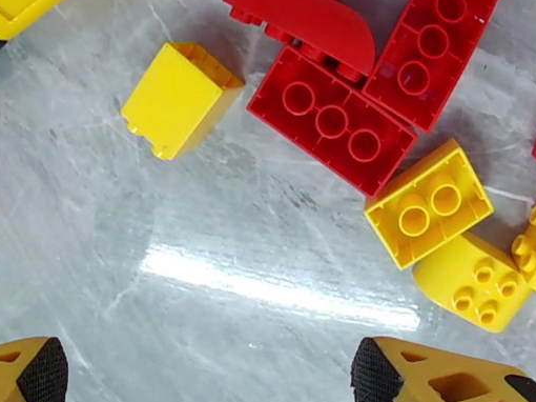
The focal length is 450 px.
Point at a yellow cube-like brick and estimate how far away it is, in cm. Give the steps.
Position in the image: (182, 99)
Edge pixels: (146, 138), (213, 56)
Size in pixels = sqrt((213 - 146)**2 + (138 - 56)**2) = 106 px
Real size ~ 4.6 cm
Depth = focal length * real size / size in pixels = 450 * 4.6 / 106 = 19.5 cm
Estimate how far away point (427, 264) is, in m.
0.17
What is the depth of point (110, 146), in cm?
23.6
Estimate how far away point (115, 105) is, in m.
0.23
